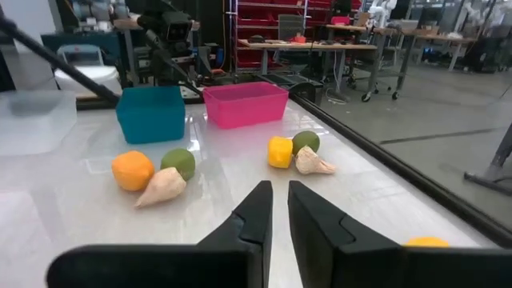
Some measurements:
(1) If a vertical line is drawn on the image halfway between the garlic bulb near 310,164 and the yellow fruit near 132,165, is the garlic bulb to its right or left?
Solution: right
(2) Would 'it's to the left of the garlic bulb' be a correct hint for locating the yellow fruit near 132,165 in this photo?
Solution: yes
